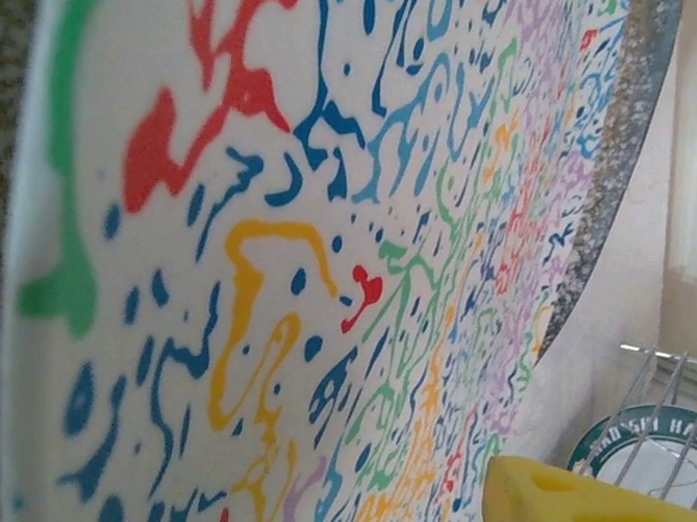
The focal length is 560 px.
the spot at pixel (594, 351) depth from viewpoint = 0.432 m
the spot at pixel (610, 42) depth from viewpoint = 0.207 m
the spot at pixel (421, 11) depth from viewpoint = 0.101 m
